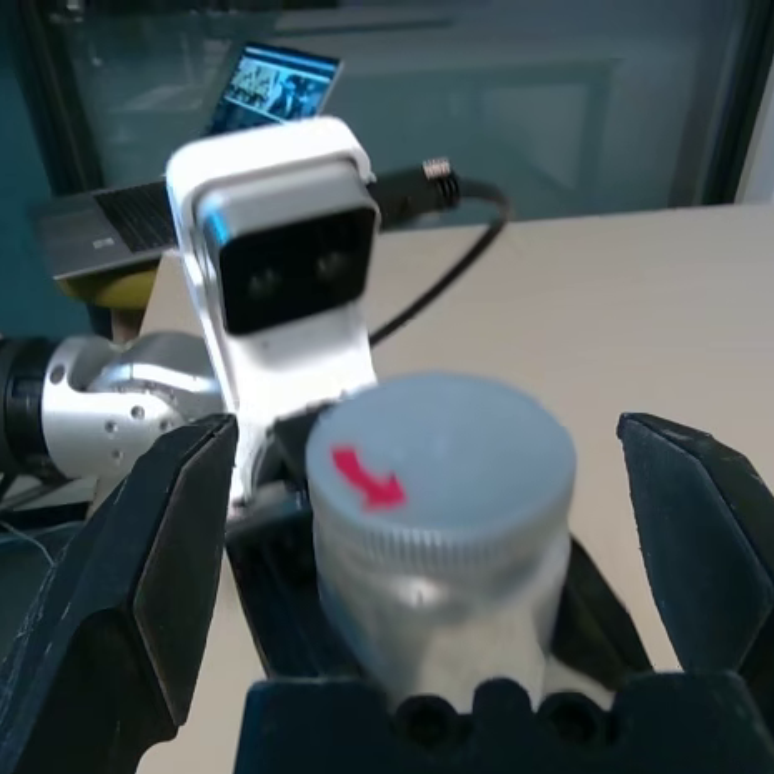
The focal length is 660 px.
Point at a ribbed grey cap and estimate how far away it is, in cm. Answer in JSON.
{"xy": [443, 473], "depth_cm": 13.0}
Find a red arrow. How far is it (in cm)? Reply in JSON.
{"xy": [383, 491], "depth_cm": 12.6}
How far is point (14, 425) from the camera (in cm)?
26.5
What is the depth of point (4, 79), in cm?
110.3
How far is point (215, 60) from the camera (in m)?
1.179
